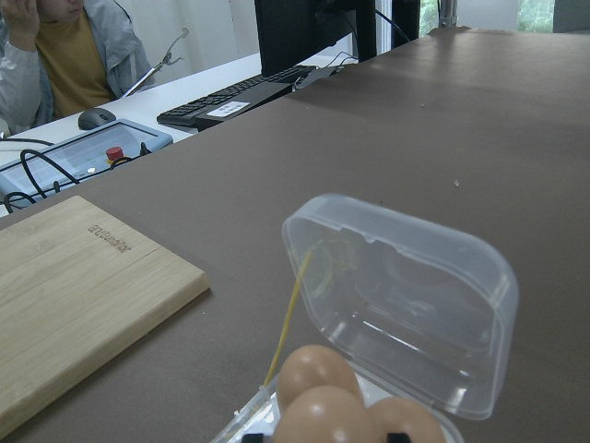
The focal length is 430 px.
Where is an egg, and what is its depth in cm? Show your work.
Position in the image: (314, 365)
Edge pixels: (277, 380), (352, 370)
Span in the image = sqrt((352 - 277)^2 + (380 - 370)^2) = 76 px
Physical span ≈ 3.8 cm
Depth = focal length * physical span / span in the image = 430 * 3.8 / 76 = 21.5 cm
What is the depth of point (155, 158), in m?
0.595
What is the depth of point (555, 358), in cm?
26.5
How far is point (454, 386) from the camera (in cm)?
25.2
